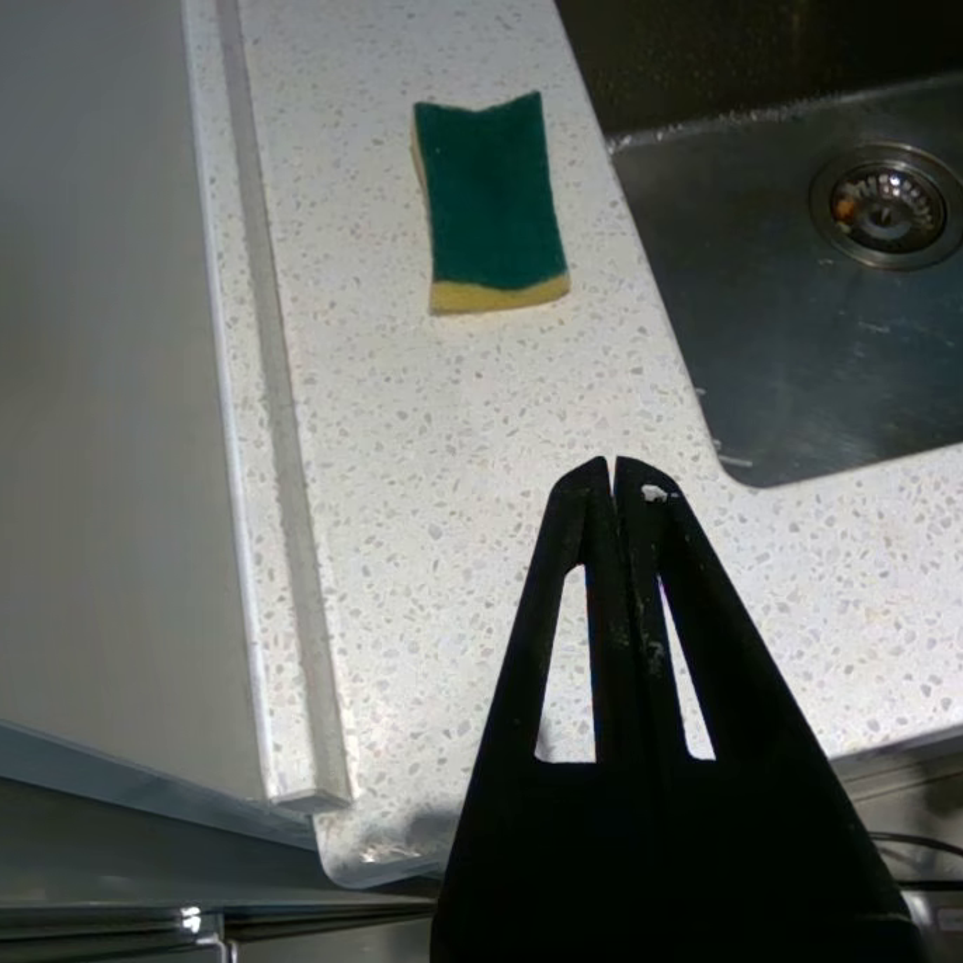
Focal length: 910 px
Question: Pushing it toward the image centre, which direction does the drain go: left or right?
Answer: Left.

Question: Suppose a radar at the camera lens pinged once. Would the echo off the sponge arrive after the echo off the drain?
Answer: No.

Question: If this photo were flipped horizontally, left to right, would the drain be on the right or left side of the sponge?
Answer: Left.

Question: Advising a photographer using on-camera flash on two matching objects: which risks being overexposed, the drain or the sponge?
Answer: The sponge.

